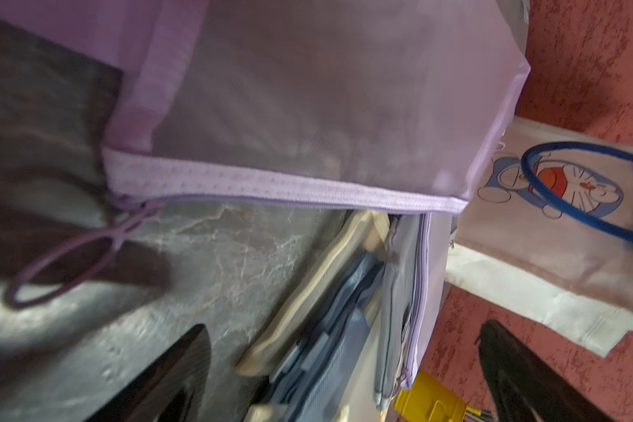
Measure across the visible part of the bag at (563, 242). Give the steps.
Physical size ~ 28.4 cm
Endpoints: (541, 321), (593, 139)
Size in pixels = sqrt((593 - 541)**2 + (321 - 139)**2) = 189 px
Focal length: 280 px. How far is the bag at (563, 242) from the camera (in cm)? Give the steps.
Distance = focal length * physical size / size in pixels = 280 * 28.4 / 189 = 42.1 cm
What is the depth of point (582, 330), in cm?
39.1
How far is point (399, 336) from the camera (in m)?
0.202
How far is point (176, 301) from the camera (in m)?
0.102
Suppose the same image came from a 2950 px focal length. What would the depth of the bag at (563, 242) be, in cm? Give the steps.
Distance = focal length * physical size / size in pixels = 2950 * 28.4 / 189 = 443.3 cm
